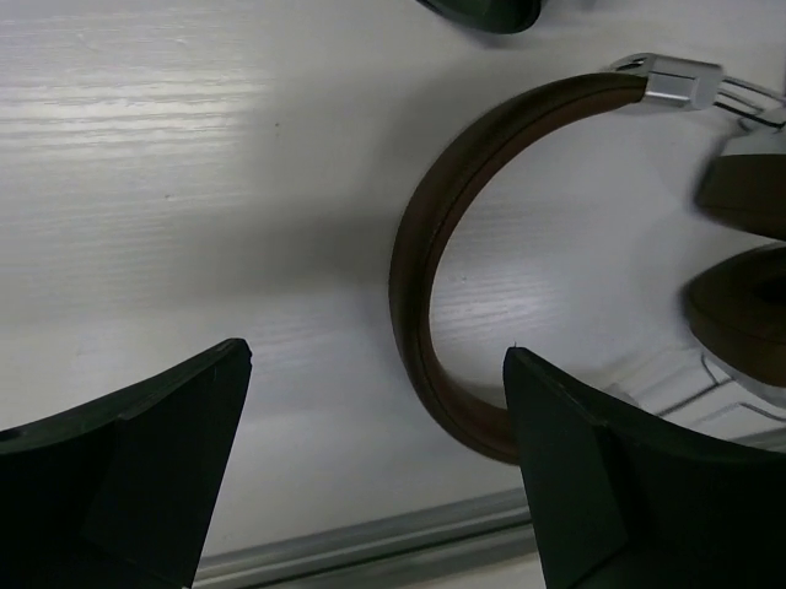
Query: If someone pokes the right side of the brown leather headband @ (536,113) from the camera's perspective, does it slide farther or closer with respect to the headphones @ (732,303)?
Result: Farther
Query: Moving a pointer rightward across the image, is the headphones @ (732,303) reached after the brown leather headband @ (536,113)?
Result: Yes
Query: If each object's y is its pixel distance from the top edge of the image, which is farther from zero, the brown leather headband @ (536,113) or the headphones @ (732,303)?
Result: The headphones
